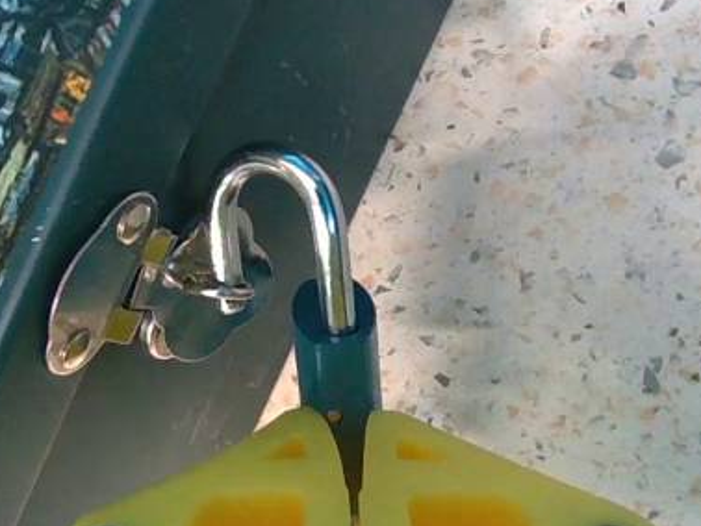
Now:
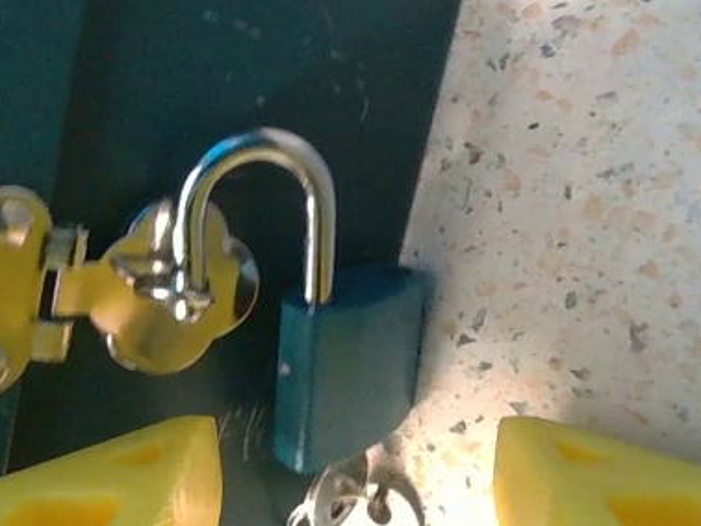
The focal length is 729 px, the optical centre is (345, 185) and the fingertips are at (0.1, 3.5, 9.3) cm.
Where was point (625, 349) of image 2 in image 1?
[516, 290]
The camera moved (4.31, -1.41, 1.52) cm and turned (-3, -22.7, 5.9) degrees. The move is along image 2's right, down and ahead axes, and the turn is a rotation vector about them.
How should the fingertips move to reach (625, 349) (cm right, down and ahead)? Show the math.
Match in image 1: (516, 290)
Lens distortion: small
Corrected for the turn = (516, 290) rotated by (3, 22.7, -5.9) degrees = (881, 230)
Parallax in x = 881 - 625 = 256 px
Pixels from centre = 881 - 345 = 536 px
Depth = (focal length * move right - pixels from centre * move ahead) / parallax = (729 * 4.31 - 536 * 1.52) / 256 = (3141.99 - 814.72) / 256 = 2327.27 / 256 = 9.1 cm
Right of the camera = (x - centre x) * depth / focal length = (625 - 345) * 9.1 / 729 = 3.5 cm
Down from the camera = (y - centre y) * depth / focal length = (349 - 185) * 9.1 / 729 = 2.0 cm
From the fingertips = (right, down, depth) - fingertips = (3.5, 2.0, 9.1) - (0.1, 3.5, 9.3) = (3.4, -1.5, -0.2) cm
Between the fingers? maybe
